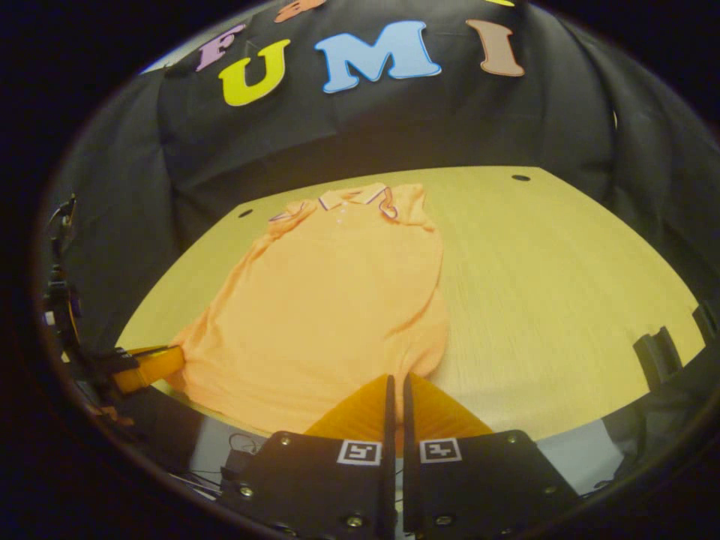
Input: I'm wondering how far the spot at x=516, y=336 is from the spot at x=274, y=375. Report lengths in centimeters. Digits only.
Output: 25.3
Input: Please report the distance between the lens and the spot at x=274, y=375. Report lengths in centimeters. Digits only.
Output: 21.7
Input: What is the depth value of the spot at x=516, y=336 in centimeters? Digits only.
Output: 19.2
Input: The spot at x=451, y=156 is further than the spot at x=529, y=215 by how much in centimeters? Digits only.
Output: 27.3
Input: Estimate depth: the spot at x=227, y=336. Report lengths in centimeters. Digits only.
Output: 27.4
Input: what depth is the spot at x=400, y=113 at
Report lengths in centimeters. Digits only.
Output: 55.0
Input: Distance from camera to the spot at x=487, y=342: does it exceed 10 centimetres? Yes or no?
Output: yes
